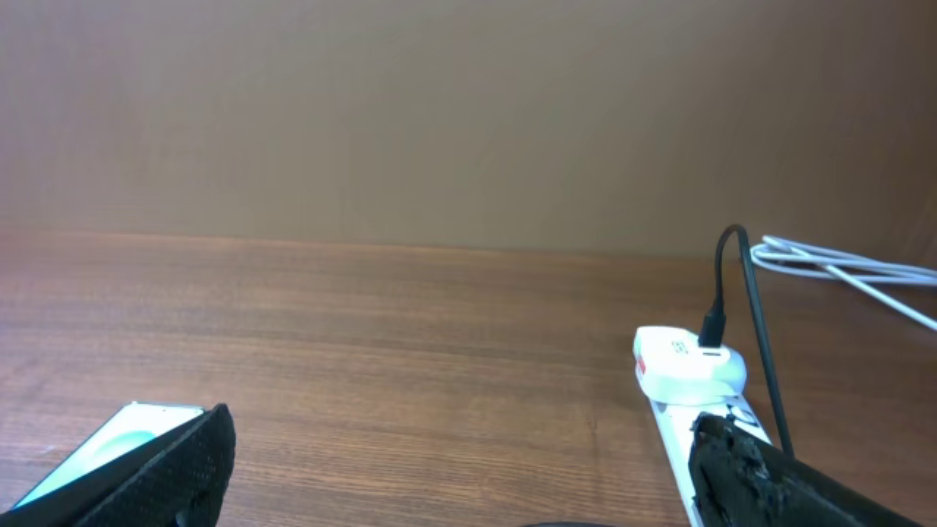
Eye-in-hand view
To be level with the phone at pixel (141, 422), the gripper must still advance 18.6 centimetres.
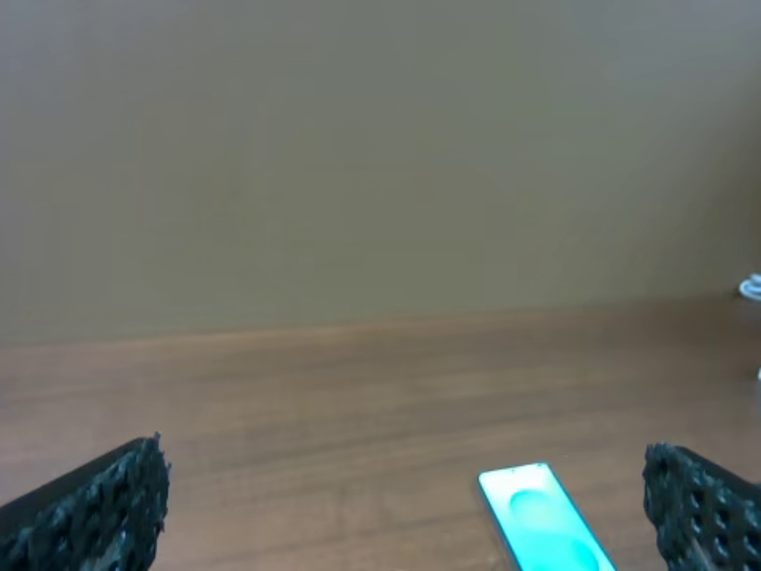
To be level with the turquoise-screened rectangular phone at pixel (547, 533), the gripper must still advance 20.2 centimetres.
